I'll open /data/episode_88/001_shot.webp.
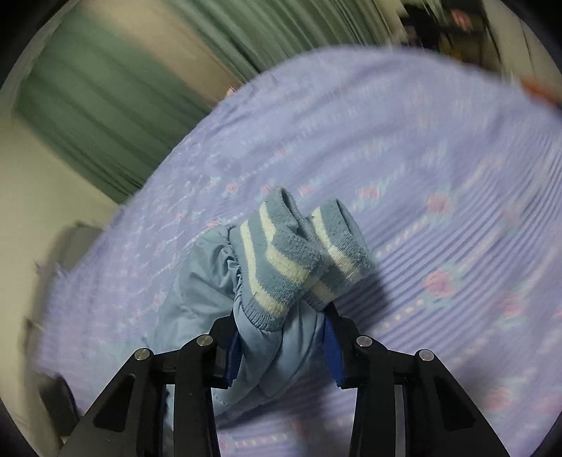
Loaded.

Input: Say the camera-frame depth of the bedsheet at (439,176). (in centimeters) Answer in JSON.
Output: {"result_cm": 13.9}
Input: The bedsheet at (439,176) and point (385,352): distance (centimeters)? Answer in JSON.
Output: {"result_cm": 14.9}
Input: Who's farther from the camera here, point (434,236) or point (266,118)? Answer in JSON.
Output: {"result": "point (266,118)"}
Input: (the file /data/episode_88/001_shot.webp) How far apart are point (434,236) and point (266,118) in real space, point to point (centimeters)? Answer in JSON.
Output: {"result_cm": 36.3}
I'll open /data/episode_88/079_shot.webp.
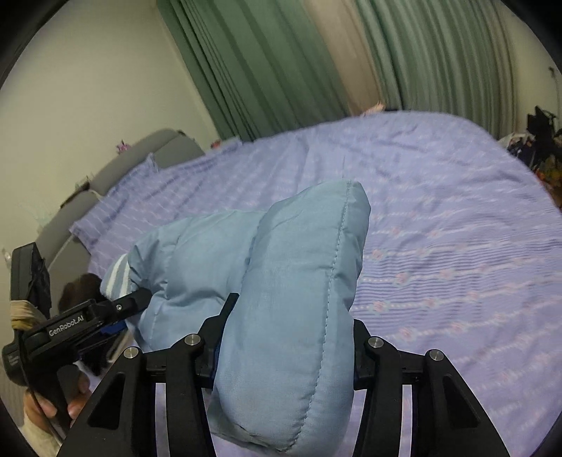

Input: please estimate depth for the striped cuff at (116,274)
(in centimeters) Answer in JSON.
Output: {"result_cm": 17.1}
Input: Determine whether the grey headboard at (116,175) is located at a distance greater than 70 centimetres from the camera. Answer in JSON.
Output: {"result": true}
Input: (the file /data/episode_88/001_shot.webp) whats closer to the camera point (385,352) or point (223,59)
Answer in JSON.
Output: {"result": "point (385,352)"}
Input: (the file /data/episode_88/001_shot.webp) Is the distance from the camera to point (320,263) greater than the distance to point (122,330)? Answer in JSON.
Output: {"result": false}
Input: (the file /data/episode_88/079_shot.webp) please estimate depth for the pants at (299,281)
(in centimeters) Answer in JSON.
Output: {"result_cm": 10.1}
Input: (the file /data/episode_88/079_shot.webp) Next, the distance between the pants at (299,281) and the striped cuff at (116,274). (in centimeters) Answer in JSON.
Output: {"result_cm": 19.1}
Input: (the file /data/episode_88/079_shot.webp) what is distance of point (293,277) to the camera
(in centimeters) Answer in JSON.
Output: {"result_cm": 10.4}
